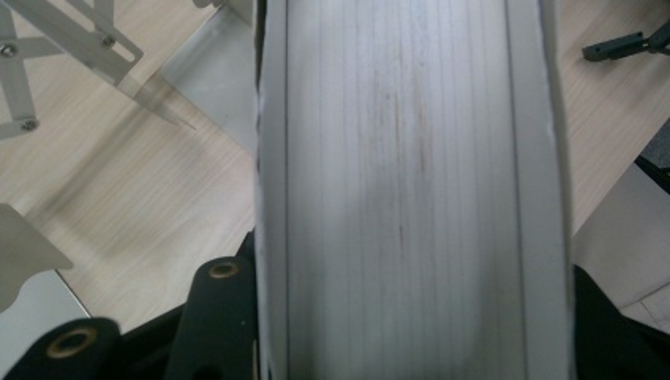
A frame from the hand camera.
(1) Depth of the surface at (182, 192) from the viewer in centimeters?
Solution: 29.2 centimeters
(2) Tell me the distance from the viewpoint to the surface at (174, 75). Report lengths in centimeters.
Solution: 30.2 centimeters
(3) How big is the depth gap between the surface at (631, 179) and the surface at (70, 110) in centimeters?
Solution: 10.2 centimeters
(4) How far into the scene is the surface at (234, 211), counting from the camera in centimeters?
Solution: 29.2 centimeters
